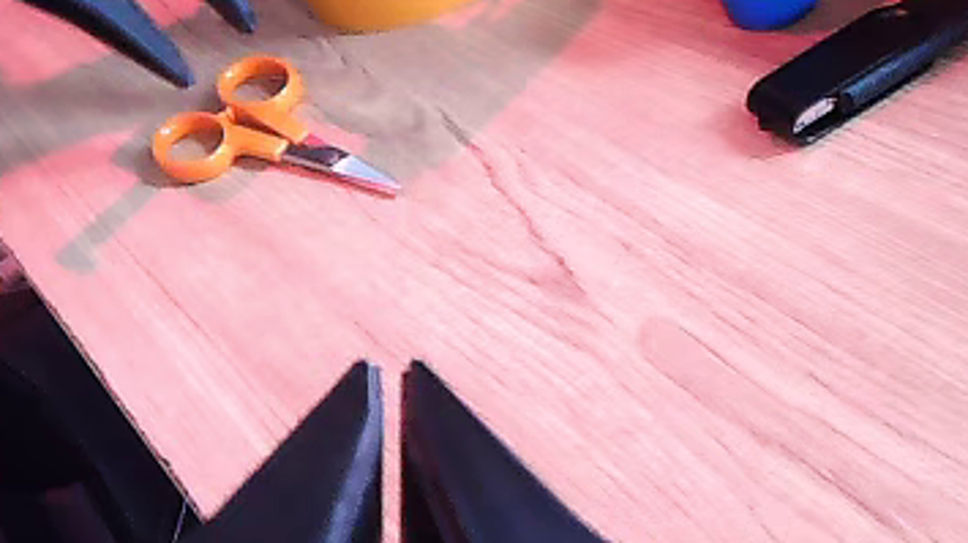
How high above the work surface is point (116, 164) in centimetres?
It's 0.0 centimeters up.
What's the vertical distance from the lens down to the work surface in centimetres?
The camera is at 21.7 centimeters.
